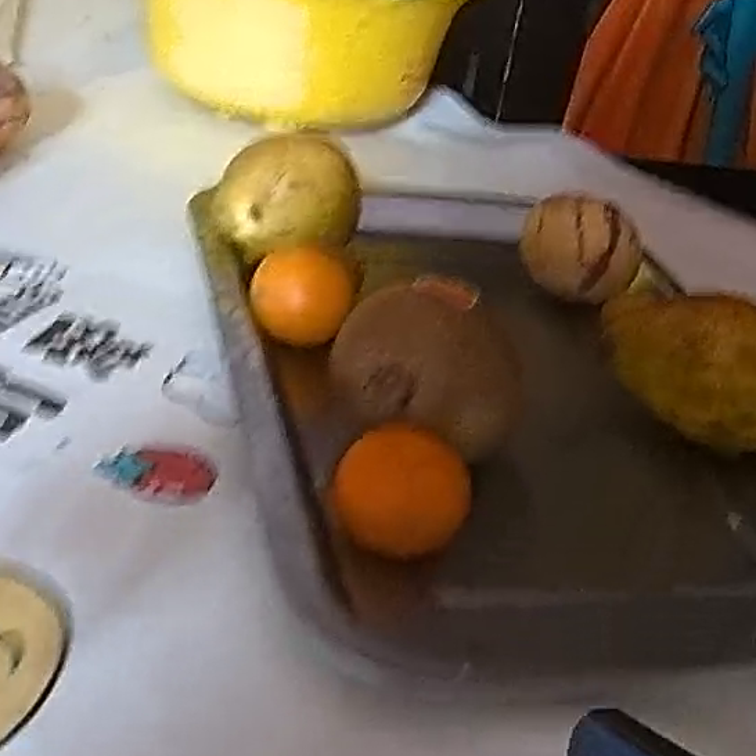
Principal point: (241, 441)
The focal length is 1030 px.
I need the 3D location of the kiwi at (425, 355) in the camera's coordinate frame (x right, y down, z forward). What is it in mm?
[50, -31, 271]
